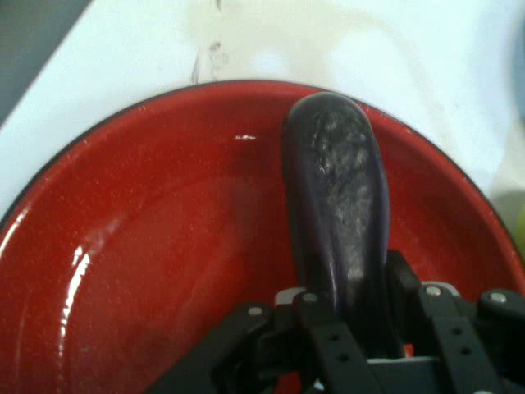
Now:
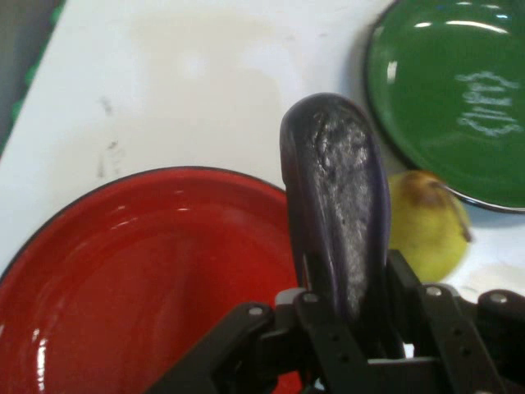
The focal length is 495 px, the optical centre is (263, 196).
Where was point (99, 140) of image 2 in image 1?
[200, 36]
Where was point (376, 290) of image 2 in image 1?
moved
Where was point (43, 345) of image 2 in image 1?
[79, 274]
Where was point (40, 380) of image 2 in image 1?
[63, 322]
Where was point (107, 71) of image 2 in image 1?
out of view
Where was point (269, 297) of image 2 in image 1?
hidden
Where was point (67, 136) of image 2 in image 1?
[162, 22]
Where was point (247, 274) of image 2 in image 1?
hidden
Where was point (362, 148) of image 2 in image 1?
moved
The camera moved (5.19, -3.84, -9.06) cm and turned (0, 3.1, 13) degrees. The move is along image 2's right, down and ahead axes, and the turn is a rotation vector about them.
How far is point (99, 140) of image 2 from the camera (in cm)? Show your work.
In image 1: (200, 36)
Lens distortion: small
Corrected for the turn = (200, 36) rotated by (0, -3.1, -13) degrees = (138, 56)
Shift in y = 56 - 140 = -84 px
Pixels from centre = 56 - 196 = -140 px
Depth = (focal length * move down - pixels from centre * move ahead) / shift = (495 * (-3.84) - (-140) * (-9.06)) / (-84) = (-1900.8 - 1268.4) / (-84) = -3169.2 / (-84) = 37.7 cm
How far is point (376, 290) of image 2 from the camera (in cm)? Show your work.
In image 1: it moved, so can't triangulate
Depth by eye ≈ 16.6 cm
